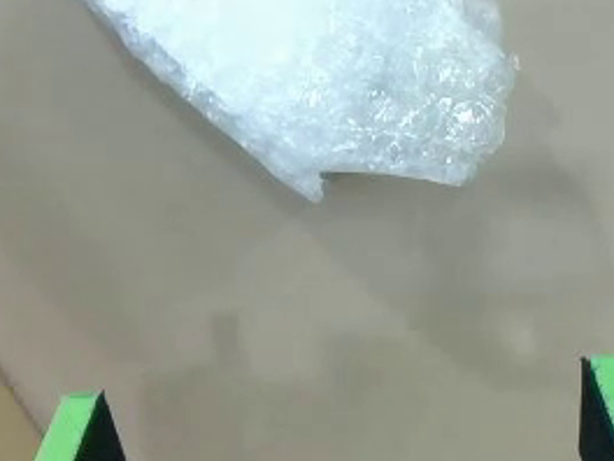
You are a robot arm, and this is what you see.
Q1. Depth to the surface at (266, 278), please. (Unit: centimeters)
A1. 25.5 centimeters

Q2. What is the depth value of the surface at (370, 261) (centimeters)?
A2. 25.0 centimeters

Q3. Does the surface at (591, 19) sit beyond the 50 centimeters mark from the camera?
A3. no

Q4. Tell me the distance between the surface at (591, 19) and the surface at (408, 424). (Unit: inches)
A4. 5.2 inches

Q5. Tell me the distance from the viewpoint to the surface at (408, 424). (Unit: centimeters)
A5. 24.7 centimeters

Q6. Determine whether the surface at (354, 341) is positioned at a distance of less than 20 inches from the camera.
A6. yes

